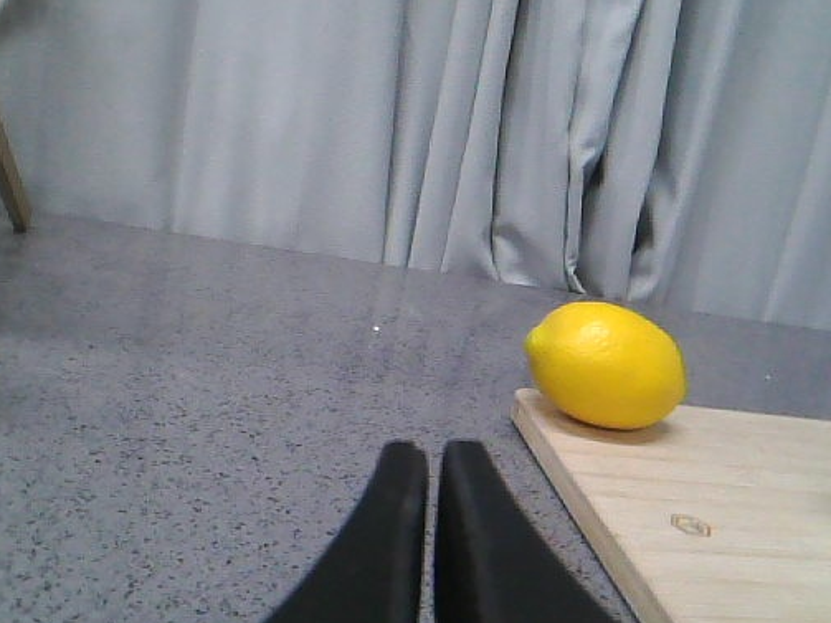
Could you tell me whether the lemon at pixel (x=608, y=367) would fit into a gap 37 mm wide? no
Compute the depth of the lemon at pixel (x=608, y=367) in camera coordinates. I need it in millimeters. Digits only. 404
